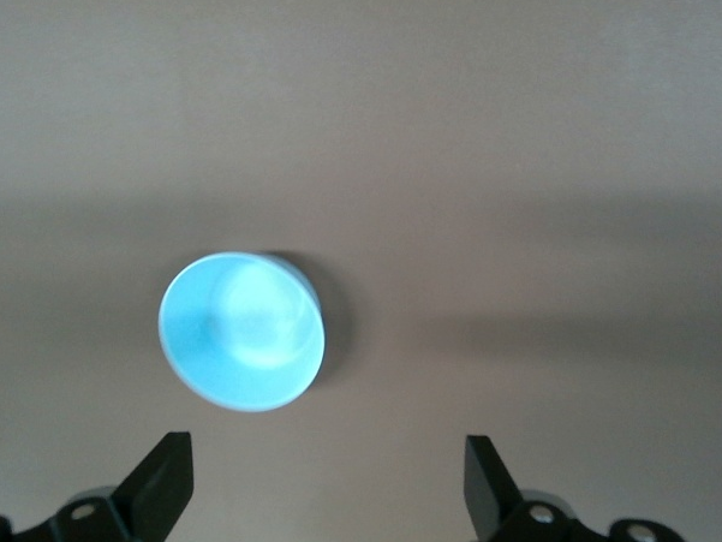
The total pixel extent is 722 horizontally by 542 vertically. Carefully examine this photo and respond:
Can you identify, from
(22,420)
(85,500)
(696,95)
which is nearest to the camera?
(85,500)

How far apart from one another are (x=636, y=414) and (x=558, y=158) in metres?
0.207

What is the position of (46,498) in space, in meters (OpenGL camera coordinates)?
(-0.307, -0.222, -0.449)

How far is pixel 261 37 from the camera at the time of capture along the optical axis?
309 mm

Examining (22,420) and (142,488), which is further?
(22,420)

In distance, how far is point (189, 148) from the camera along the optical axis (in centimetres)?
33.5

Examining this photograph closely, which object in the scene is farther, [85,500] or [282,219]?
[282,219]

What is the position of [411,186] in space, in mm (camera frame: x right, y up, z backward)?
(35, 59, -325)

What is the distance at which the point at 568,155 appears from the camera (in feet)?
1.007

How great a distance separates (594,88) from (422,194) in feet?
0.416

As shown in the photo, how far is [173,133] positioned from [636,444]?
1.386ft

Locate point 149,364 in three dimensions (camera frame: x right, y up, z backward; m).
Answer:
(-0.179, -0.079, -0.392)

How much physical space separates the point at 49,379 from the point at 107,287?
0.112 m

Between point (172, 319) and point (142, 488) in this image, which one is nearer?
point (142, 488)

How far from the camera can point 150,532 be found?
120mm

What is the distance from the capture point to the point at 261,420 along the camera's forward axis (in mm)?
395

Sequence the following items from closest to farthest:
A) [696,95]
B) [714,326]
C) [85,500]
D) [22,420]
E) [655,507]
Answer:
[85,500] → [696,95] → [714,326] → [655,507] → [22,420]

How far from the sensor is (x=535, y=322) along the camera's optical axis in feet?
1.121

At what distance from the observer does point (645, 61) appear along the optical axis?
286mm

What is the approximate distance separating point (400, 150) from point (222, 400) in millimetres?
224

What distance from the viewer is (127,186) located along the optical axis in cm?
34.9

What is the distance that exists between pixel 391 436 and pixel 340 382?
0.208 ft

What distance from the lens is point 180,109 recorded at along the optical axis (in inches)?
12.92
